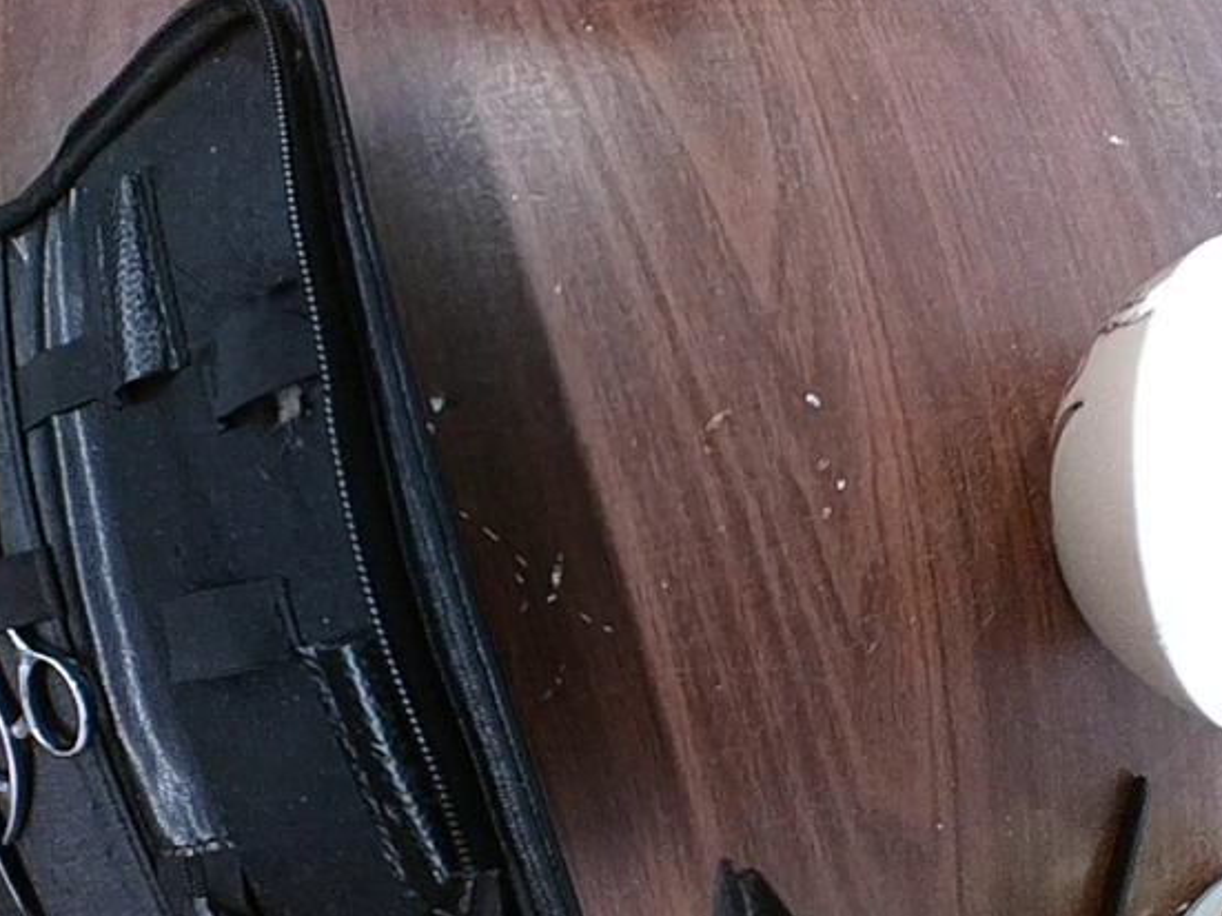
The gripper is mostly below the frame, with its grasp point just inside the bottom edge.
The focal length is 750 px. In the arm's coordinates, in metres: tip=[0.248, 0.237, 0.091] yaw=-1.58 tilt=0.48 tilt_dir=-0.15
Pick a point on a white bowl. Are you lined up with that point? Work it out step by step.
White bowl: at (1172, 464)
Going straight down, the gripper lands at: (579, 753)
Offset right in the image ≈ 0.112 m
Offset up in the image ≈ 0.062 m
Image right, in the arm's axes = (cos(yaw), sin(yaw)) = (cos(-1.58), sin(-1.58)) = (-0.009, -1.000)
Image up, in the arm's axes = (-sin(yaw), cos(yaw)) = (1.000, -0.009)
Move = offset right · image right + offset up · image up = 0.112 · (-0.009, -1.000) + 0.062 · (1.000, -0.009) = (0.061, -0.113) m
New position = tip + move = (0.248, 0.237) + (0.061, -0.113) = (0.309, 0.124) m
Length of the move = √(0.061² + (-0.113)²) = 0.128 m
Lined up (within 0.02 m)? 0.128 ≥ 0.02, so no
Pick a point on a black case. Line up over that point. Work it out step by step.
Black case: at (211, 469)
Going straight down, the gripper lands at: (579, 753)
Offset right in the image ≈ -0.079 m
Offset up in the image ≈ 0.066 m
Image right, in the arm's axes = (cos(yaw), sin(yaw)) = (cos(-1.58), sin(-1.58)) = (-0.009, -1.000)
Image up, in the arm's axes = (-sin(yaw), cos(yaw)) = (1.000, -0.009)
Move = offset right · image right + offset up · image up = -0.079 · (-0.009, -1.000) + 0.066 · (1.000, -0.009) = (0.067, 0.078) m
New position = tip + move = (0.248, 0.237) + (0.067, 0.078) = (0.315, 0.315) m
Length of the move = √(0.067² + 0.078²) = 0.103 m
Lined up before moving (within 0.02 m)? 0.103 ≥ 0.02, so no
